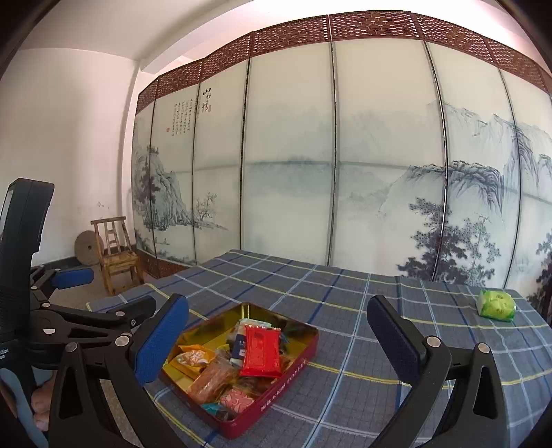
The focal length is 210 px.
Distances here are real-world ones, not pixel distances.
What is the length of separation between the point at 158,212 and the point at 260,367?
65.75 inches

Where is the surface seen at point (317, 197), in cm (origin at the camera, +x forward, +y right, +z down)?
(93.2, 18.1, -16.0)

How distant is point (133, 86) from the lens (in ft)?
6.87

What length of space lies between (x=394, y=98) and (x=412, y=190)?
1.358ft

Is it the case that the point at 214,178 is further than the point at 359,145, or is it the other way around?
the point at 214,178

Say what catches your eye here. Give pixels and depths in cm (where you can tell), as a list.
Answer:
- pink patterned sweet (238, 401): 20.4 cm
- green wrapped snack pack (495, 304)
- red foil packet (259, 352): 27.9 cm
- orange pouch (191, 360): 26.6 cm

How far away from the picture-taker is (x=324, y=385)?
0.26 meters

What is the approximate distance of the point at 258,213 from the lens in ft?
3.56

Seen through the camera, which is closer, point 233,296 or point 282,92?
point 233,296

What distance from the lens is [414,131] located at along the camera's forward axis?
67.0cm

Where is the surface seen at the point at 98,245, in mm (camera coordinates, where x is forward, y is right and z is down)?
(1483, -1683, 115)

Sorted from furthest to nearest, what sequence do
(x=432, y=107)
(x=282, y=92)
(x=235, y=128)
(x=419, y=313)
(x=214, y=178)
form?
(x=214, y=178) > (x=235, y=128) > (x=282, y=92) > (x=432, y=107) > (x=419, y=313)

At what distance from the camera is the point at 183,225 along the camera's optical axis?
147.8cm

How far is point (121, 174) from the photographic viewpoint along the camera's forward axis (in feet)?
7.75

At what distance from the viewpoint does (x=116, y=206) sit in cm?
241.1

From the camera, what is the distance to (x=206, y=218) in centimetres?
133.9

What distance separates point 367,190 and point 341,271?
1.179ft

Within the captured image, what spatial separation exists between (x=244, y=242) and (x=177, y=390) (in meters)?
0.98
